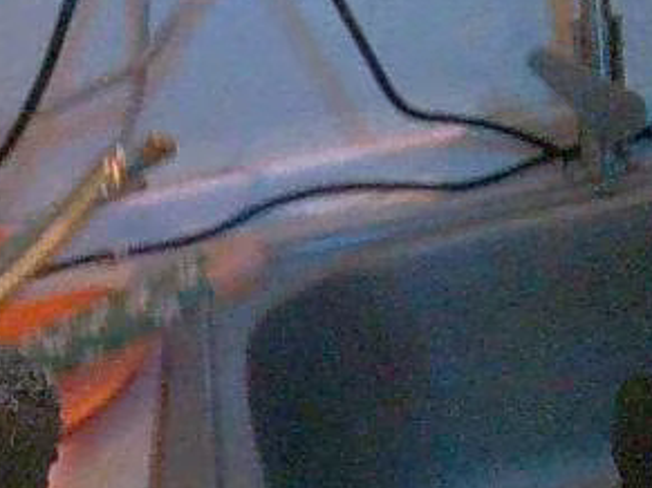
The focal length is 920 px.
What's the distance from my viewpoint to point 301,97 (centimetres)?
roughly 54.1 centimetres
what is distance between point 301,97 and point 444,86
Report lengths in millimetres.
roughly 84 millimetres
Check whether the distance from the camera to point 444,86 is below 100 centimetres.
yes
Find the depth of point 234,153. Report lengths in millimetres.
roughly 546 millimetres
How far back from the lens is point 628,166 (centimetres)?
roughly 53.3 centimetres
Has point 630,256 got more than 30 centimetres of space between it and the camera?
yes
